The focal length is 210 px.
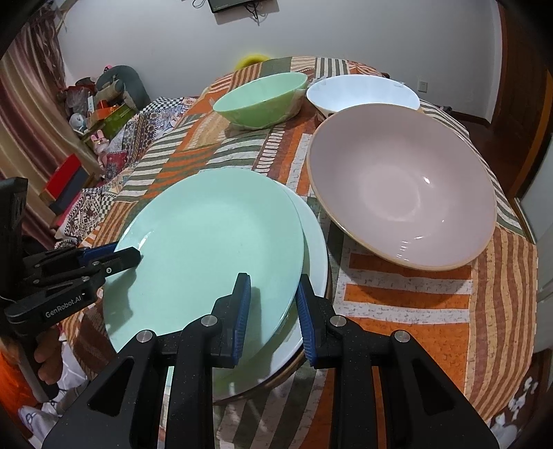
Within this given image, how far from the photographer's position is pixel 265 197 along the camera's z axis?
0.150 m

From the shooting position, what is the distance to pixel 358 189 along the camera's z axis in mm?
175

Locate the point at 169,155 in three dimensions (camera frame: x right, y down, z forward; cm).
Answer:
(-18.4, -13.6, 34.4)

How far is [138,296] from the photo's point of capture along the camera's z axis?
0.138 meters

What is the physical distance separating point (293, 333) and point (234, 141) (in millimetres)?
250

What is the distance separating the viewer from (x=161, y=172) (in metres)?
0.317

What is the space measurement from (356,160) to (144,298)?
0.212 m

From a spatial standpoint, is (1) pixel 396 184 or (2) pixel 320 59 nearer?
(1) pixel 396 184

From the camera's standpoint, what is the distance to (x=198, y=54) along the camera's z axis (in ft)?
3.500

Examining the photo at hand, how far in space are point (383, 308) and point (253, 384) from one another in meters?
0.099

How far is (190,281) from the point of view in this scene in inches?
5.46

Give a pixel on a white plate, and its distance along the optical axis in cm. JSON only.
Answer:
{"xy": [315, 249], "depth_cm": 13.4}

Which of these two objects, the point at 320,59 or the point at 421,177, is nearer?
the point at 421,177

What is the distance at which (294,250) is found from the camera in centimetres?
12.3

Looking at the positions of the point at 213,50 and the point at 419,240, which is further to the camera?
the point at 213,50

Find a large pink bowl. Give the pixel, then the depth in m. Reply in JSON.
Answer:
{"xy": [401, 187], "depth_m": 0.167}

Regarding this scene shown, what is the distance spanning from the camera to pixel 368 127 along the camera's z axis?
16.6 centimetres

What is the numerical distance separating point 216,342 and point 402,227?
15.5 cm

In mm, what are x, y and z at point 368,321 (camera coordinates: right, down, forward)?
(68, 63, 126)

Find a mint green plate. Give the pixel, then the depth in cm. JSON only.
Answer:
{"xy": [214, 242], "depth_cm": 15.1}
